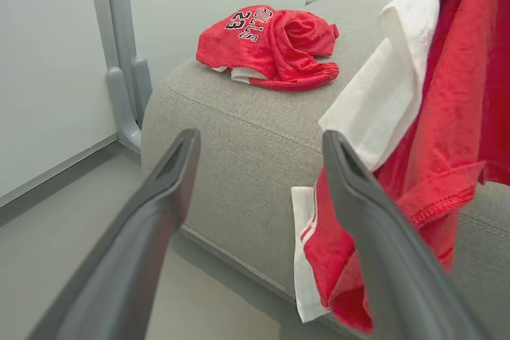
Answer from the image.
Prompt: What is the longest measurement of the clothing at 264,43 (m)? Round it.
Response: 0.18m

Prompt: Hey, how wide's the clothing at 264,43 (m)? Round it.
Response: 0.10m

Prompt: Range to the clothing at 264,43 (m)? Round it.
Response: 0.40m

